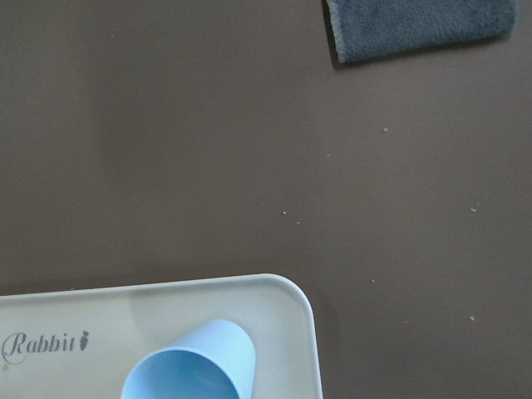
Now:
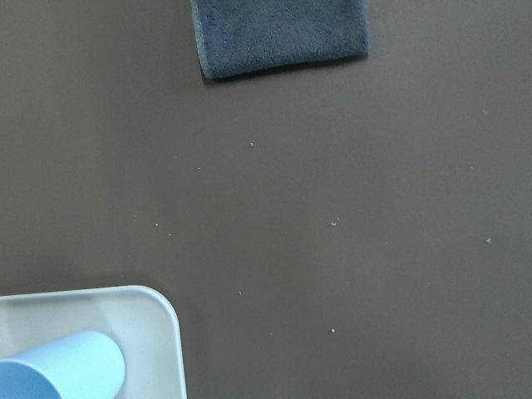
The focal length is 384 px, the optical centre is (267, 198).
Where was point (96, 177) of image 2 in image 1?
[221, 165]
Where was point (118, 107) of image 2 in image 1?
[243, 94]
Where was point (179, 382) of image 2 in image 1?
[312, 370]
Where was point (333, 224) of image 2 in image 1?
[473, 209]
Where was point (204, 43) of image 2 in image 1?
[341, 26]
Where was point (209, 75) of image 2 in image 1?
[343, 59]
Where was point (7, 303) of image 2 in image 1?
[129, 293]
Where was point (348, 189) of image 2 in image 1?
[490, 174]
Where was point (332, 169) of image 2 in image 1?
[473, 154]
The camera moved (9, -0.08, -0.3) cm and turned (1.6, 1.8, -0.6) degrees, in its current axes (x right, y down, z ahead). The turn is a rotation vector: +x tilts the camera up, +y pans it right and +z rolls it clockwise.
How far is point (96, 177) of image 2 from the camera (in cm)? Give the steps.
Match in image 1: (221, 165)
Lens distortion: small
Without the rotation = (221, 165) rotated by (-1.6, -1.8, 0.6) degrees = (209, 175)
Shift in x = 209 − 96 = 113 px
Pixels from centre = 209 − 267 = -58 px
Depth = (focal length × move right − pixels from centre × move ahead) ÷ shift = (384 × 9 − (-58) × (-0.3)) ÷ 113 = (3456 − 17.4) ÷ 113 = 3438.6 ÷ 113 = 30.4 cm
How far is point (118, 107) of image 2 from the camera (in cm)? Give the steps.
Match in image 1: (243, 94)
Lens distortion: small
Without the rotation = (243, 94) rotated by (-1.6, -1.8, 0.6) degrees = (232, 105)
Shift in x = 232 − 118 = 114 px
Pixels from centre = 232 − 267 = -35 px
Depth = (focal length × move right − pixels from centre × move ahead) ÷ shift = (384 × 9 − (-35) × (-0.3)) ÷ 114 = (3456 − 10.5) ÷ 114 = 3445.5 ÷ 114 = 30.2 cm
